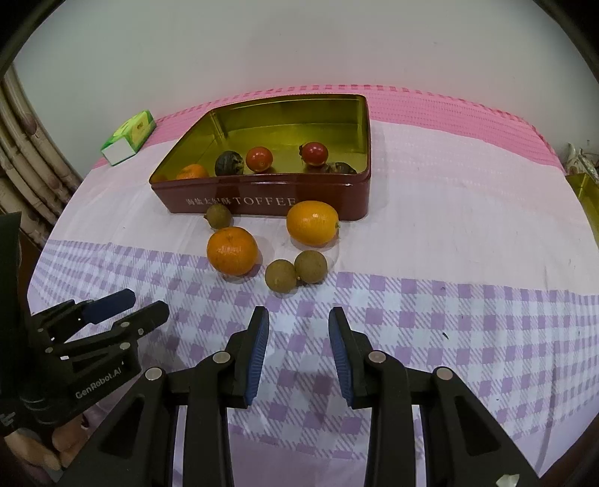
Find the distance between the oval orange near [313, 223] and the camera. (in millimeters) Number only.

170

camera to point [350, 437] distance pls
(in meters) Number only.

0.113

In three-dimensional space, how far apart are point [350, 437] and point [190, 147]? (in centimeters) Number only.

36.4

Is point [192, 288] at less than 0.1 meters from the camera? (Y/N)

N

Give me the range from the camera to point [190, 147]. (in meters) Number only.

0.273

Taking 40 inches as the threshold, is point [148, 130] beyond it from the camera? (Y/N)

N

